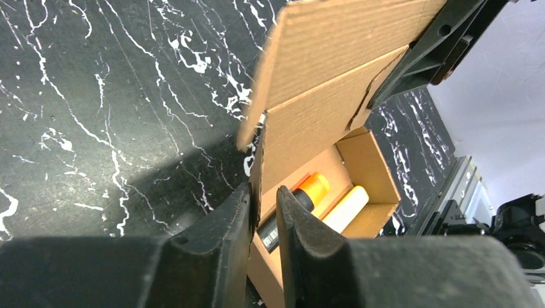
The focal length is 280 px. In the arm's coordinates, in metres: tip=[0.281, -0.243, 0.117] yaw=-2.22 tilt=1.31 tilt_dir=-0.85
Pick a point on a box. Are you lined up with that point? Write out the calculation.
Box: at (339, 40)
Where the gripper would land if lowered straight down: (189, 214)
Error right in the image ≈ 0.011 m
Error up in the image ≈ 0.070 m
Image right, in the arm's axes = (cos(yaw), sin(yaw)) = (cos(-2.22), sin(-2.22)) = (-0.605, -0.797)
Image up, in the arm's axes = (-sin(yaw), cos(yaw)) = (0.797, -0.605)
Move = error right × image right + error up × image up = 0.011 × (-0.605, -0.797) + 0.070 × (0.797, -0.605) = (0.049, -0.051) m
Target = tip + move = (0.281, -0.243) + (0.049, -0.051) = (0.330, -0.294) m
Length of the move = √(0.049² + (-0.051)²) = 0.071 m
Lined up (within 0.02 m)? 0.071 ≥ 0.02, so no
